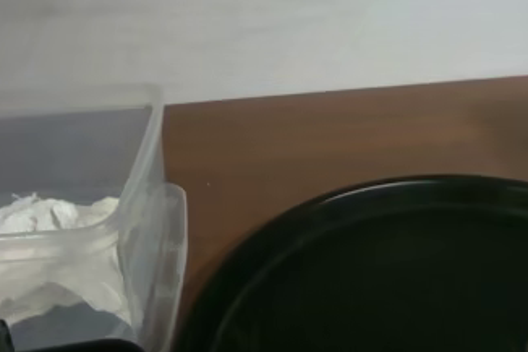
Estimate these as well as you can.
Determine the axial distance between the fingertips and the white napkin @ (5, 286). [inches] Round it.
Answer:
Approximately 6 in.
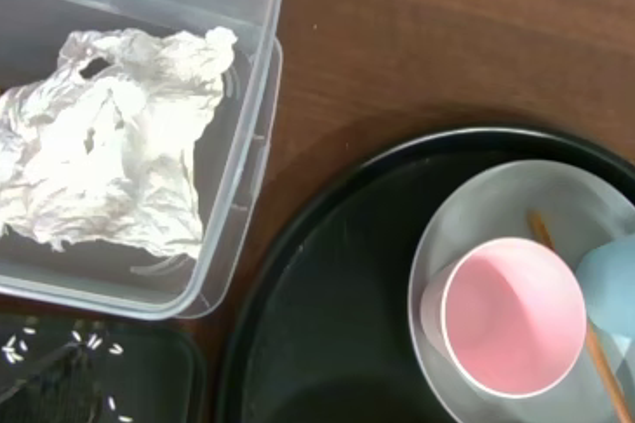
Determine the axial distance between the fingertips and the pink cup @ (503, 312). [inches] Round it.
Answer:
Approximately 6 in.
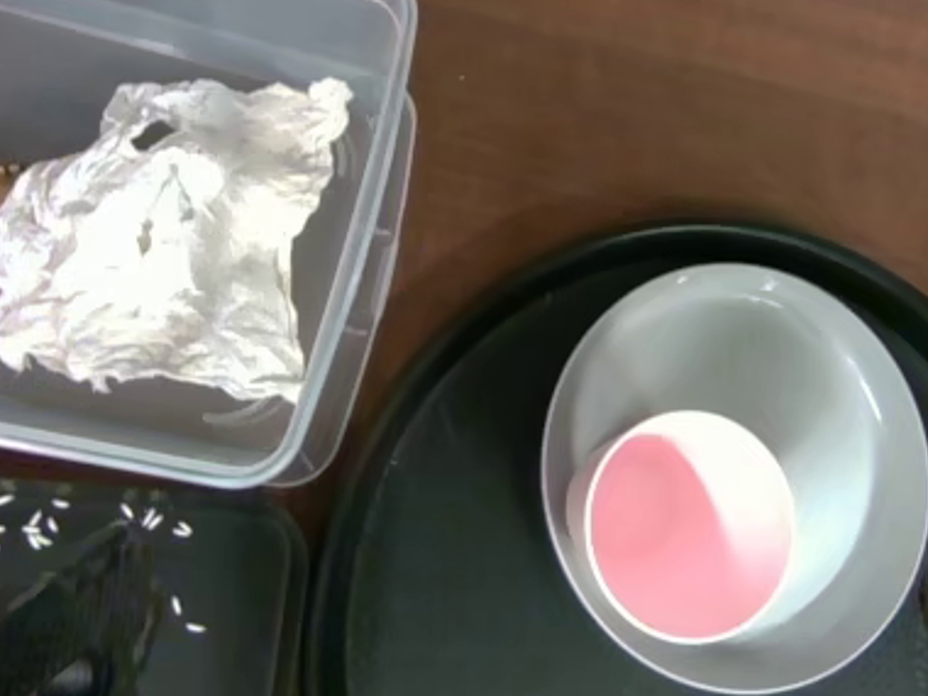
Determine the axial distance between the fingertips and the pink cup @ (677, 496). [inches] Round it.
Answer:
Approximately 7 in.
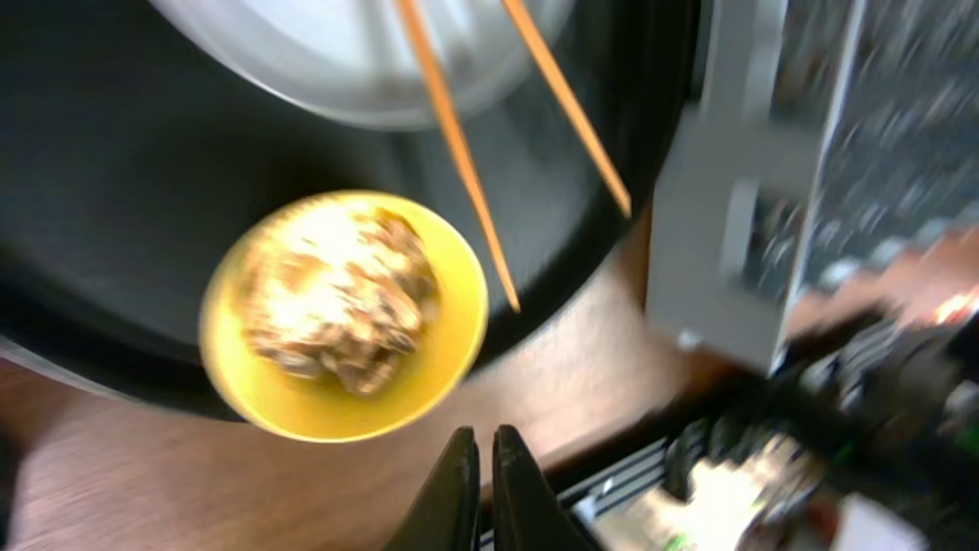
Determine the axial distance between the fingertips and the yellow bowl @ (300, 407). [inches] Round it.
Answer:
Approximately 4 in.
